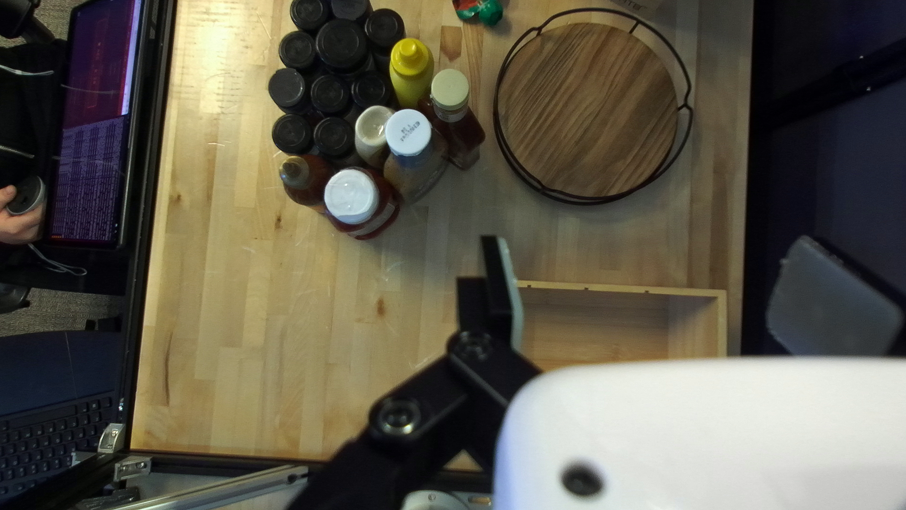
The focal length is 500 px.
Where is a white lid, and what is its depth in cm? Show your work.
Pixel: (350, 191)
Endpoints: (332, 177), (371, 216)
Apparent size = sqrt((371 - 332)^2 + (216 - 177)^2) = 55 px
True size: about 5.5 cm
Depth = focal length * true size / apparent size = 500 * 5.5 / 55 = 50.0 cm
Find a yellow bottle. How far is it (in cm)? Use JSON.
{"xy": [410, 54], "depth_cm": 49.8}
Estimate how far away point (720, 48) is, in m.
0.654
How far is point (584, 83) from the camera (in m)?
0.627
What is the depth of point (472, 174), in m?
0.647
